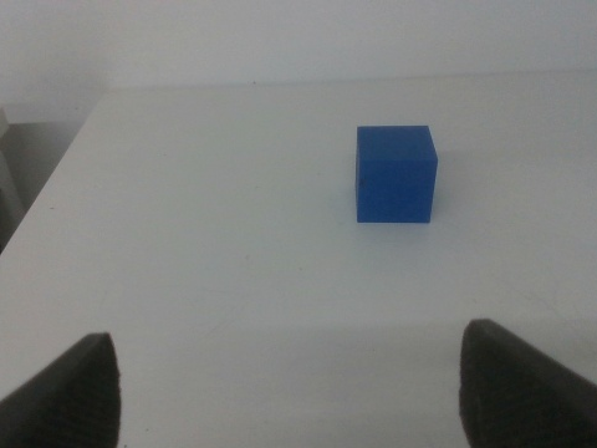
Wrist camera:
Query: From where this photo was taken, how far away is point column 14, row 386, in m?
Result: Estimated at 0.272 m.
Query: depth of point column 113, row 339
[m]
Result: Depth: 0.298 m.
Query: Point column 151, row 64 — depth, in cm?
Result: It's roughly 58.5 cm from the lens.
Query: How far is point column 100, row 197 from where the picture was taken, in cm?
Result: 42.0 cm.
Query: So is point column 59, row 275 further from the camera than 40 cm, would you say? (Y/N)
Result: N.
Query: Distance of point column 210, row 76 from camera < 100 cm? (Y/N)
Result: Y.
